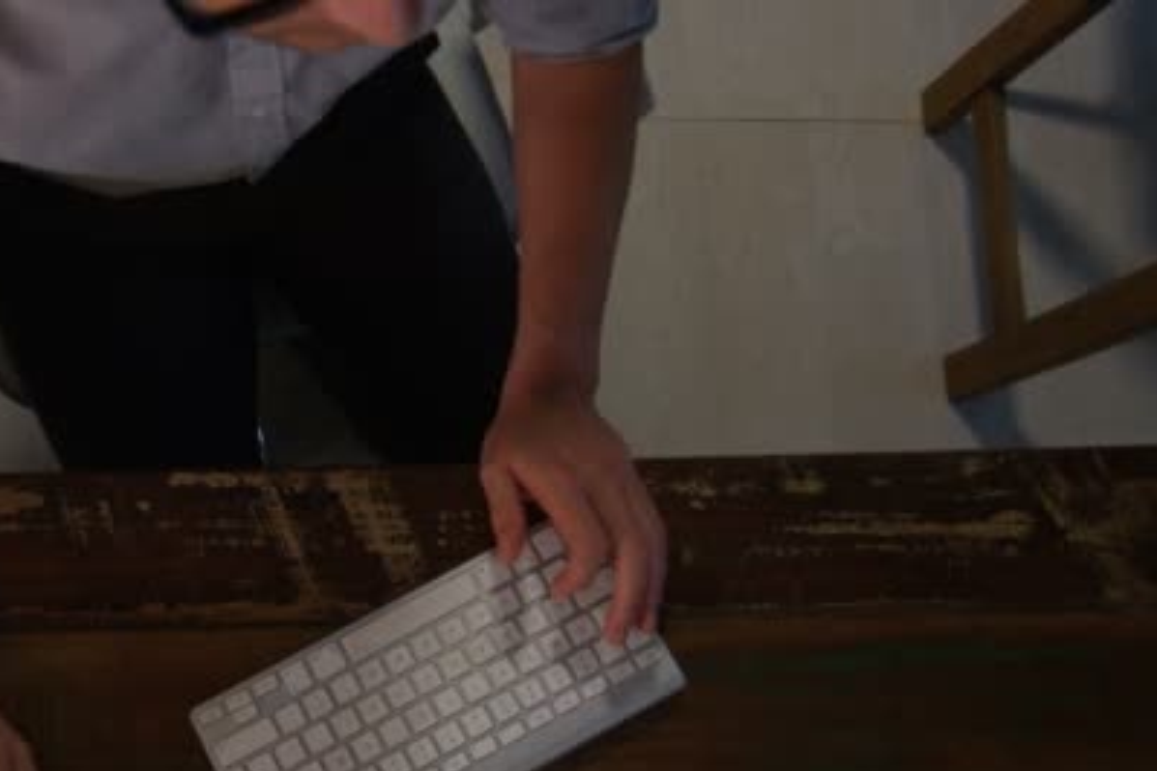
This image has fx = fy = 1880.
Find the distance between the white compact keyboard and the camera. (Unit: mm)
1142
Find the distance between the spacebar key at 410,615 and the camera. (Unit: mm)
1157
Find the distance between the black trousers and the camera. (Unit: mm)
1386
Find the distance between pixel 740,760 and the camera. (Unit: mm)
1156
Find the distance between pixel 485,763 and the camera. (Unit: mm)
1134
Find the distance between pixel 178,757 and the camera. (Unit: mm)
1136
Could you check if pixel 1007,633 is closer to the camera than 2000 mm? True or false?
True
